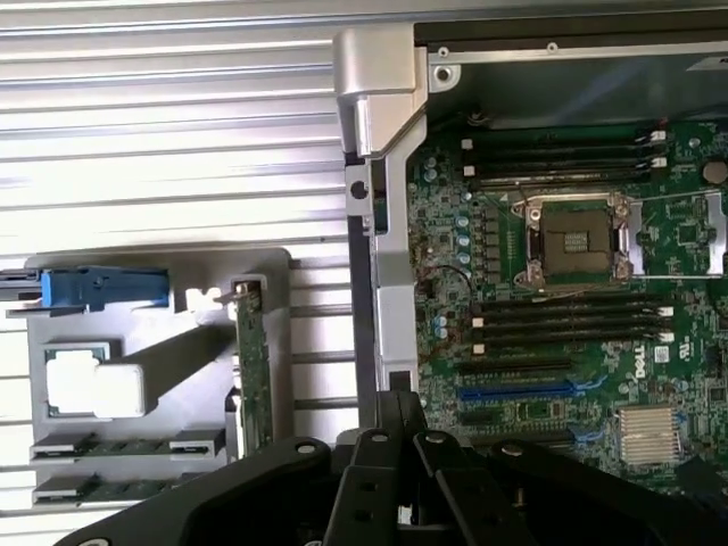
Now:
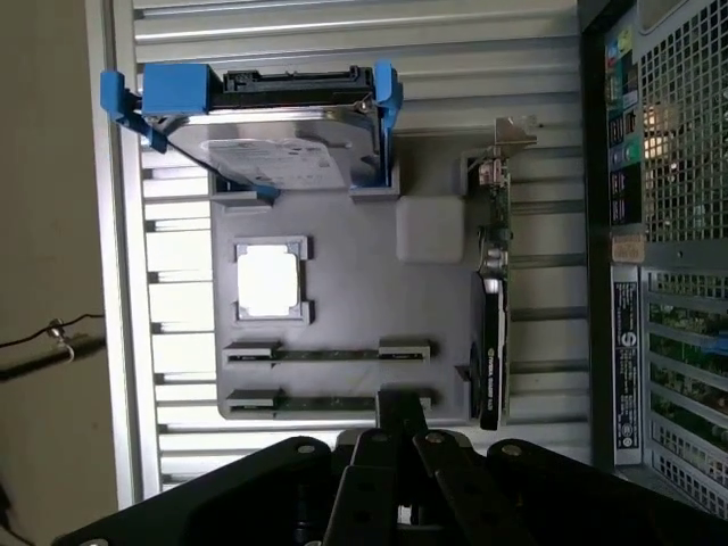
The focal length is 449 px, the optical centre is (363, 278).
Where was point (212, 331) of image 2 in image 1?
[31, 424]
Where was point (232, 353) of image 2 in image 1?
[40, 449]
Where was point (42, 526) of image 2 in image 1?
out of view
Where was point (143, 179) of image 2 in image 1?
out of view
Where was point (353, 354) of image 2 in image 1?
[154, 445]
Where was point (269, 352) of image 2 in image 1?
[72, 448]
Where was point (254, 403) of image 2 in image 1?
[60, 493]
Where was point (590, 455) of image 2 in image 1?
hidden
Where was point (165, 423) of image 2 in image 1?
out of view
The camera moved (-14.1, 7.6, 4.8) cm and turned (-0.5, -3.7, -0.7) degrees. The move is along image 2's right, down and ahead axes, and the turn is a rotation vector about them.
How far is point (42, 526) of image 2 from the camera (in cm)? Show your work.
Match in image 1: out of view, so can't triangulate
Depth by eye ≈ 134.0 cm
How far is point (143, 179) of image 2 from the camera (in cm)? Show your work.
Match in image 1: out of view, so can't triangulate
Depth by eye ≈ 34.3 cm
